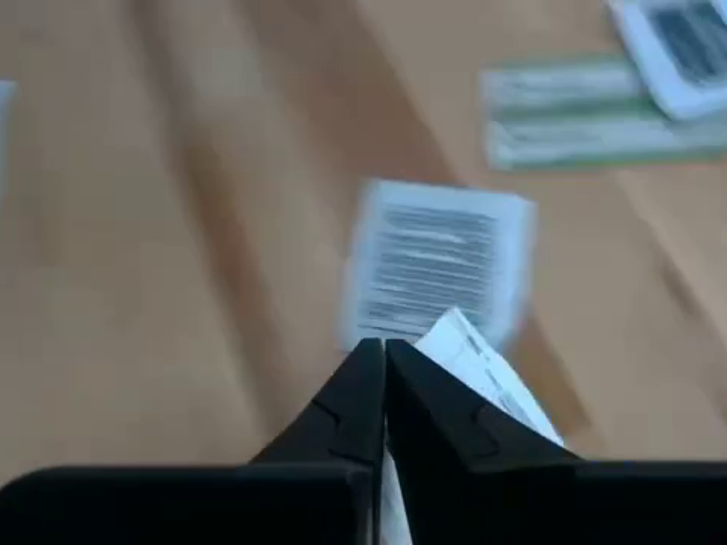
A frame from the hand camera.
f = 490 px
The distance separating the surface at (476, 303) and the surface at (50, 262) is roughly 14.4 cm.
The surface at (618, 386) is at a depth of 13.8 cm.
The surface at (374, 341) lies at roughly 10.4 cm from the camera.
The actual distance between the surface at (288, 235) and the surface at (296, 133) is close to 3.8 cm.
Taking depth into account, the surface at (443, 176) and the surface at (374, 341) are 7.6 cm apart.
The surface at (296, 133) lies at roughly 17.0 cm from the camera.
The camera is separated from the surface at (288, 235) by 16.0 cm.
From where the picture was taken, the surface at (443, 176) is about 16.0 cm away.
